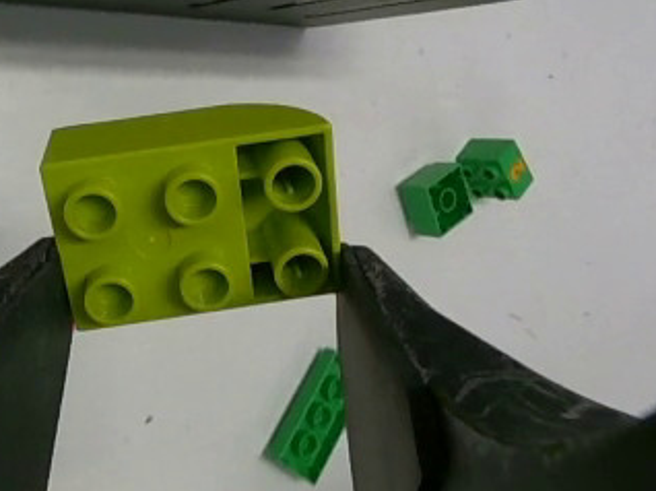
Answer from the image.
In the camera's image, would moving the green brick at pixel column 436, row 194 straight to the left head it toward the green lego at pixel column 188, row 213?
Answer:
Yes.
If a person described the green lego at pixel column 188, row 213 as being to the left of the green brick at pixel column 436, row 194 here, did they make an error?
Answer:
No.
